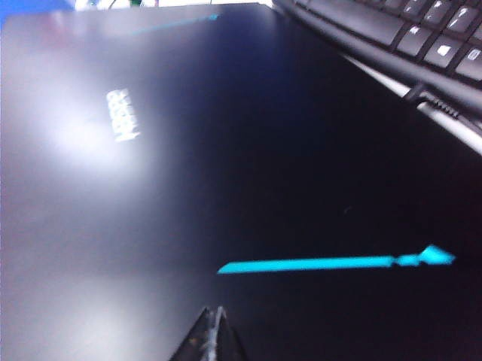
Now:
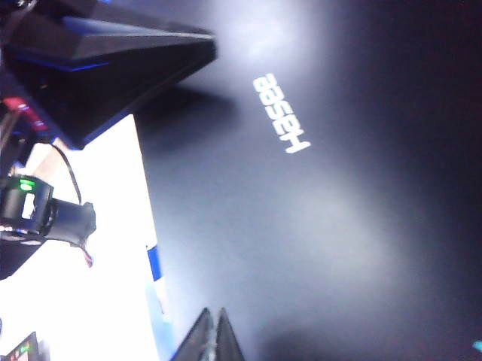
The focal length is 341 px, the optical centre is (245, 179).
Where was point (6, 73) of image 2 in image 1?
out of view
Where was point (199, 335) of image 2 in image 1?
on the gripper
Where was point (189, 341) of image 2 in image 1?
on the gripper
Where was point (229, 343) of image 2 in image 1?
on the gripper
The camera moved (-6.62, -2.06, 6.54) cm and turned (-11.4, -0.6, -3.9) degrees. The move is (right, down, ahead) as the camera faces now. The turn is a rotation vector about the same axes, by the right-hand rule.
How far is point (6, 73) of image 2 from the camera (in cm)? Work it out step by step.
Same point in image 1: out of view, so can't triangulate
Estimated depth ≈ 12.7 cm
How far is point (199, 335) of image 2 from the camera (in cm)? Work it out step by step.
Same point in image 1: it moves with the camera, so can't triangulate
Estimated depth ≈ 8.3 cm
